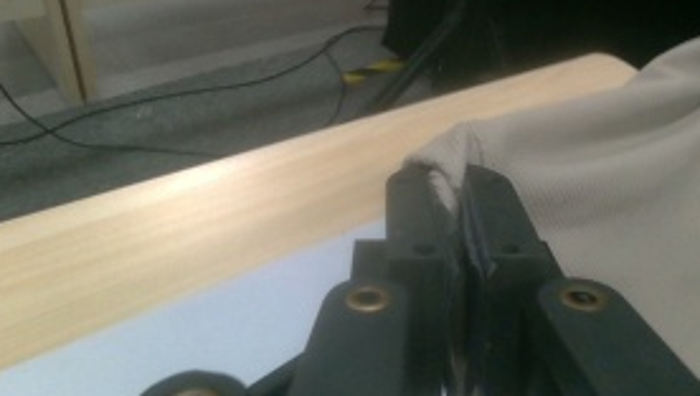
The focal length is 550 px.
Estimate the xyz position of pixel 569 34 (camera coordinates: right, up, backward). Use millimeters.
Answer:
(497, 370, -1199)

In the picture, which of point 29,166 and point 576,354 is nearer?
point 576,354

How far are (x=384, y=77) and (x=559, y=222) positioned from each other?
5.237 ft

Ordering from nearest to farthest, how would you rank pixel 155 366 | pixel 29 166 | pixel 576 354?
pixel 576 354, pixel 155 366, pixel 29 166

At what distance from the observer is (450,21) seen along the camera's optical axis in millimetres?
1406

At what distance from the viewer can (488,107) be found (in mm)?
447

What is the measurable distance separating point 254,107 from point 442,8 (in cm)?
56.7

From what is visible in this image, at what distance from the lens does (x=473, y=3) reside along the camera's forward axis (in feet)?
4.44

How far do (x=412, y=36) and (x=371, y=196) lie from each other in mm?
1283

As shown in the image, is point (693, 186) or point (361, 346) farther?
point (693, 186)

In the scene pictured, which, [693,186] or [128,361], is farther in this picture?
[128,361]

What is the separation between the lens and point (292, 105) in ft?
4.99

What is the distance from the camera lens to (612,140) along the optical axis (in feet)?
0.49

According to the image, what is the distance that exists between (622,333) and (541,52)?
4.455 feet

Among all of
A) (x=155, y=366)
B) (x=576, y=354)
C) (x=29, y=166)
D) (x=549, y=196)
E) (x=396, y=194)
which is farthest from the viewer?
(x=29, y=166)

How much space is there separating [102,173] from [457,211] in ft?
4.19

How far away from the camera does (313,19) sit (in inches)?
73.79

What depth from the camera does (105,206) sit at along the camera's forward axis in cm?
32.1

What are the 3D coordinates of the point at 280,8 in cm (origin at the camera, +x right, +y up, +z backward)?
(-23.7, 65.0, -189.0)

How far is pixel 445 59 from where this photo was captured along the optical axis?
1.51 m

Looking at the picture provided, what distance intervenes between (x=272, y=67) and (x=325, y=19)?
1.212 feet

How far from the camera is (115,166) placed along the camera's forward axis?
1268 mm

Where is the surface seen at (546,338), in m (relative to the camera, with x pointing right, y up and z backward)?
(0.024, -0.017, -0.066)
